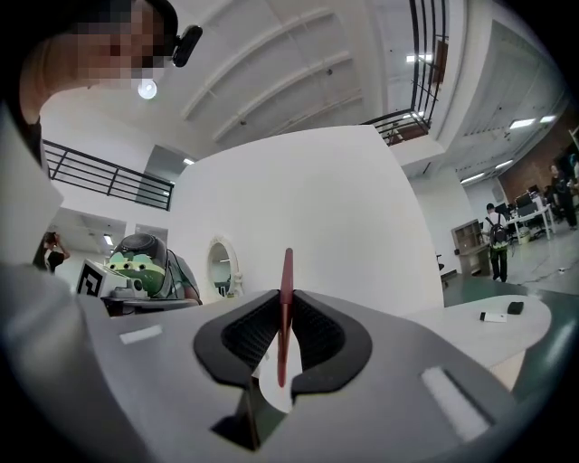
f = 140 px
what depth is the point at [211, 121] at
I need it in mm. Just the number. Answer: 3722
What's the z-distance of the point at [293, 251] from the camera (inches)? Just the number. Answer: 38
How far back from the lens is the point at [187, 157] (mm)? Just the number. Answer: 3939
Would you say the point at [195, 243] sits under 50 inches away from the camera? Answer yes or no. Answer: no
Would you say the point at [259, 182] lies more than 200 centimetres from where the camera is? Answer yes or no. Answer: no
